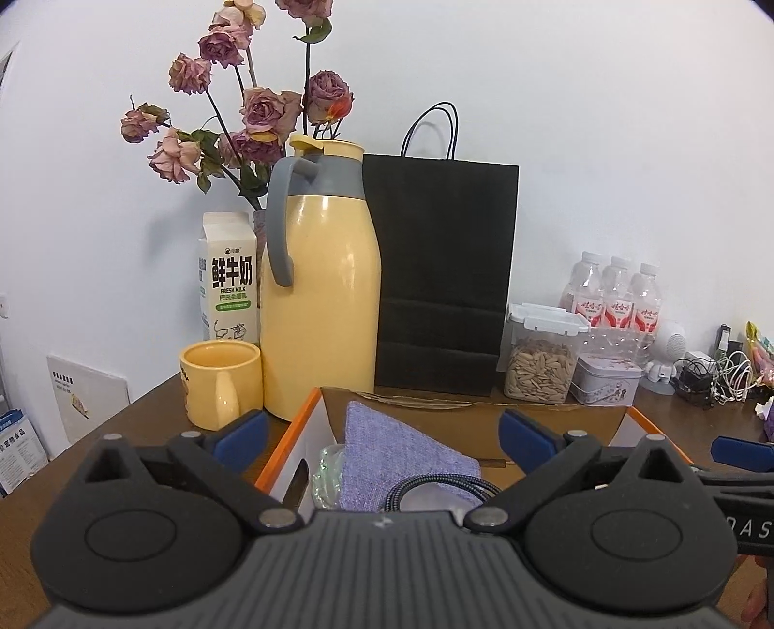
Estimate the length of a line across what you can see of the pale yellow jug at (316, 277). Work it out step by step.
Physical size ~ 13.2 cm
Opposite edges: (261, 277), (380, 278)
Size in pixels = sqrt((380 - 261)**2 + (278 - 277)**2) = 119 px
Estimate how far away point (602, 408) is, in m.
0.319
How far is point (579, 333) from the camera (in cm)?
45.1
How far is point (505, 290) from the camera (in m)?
0.472
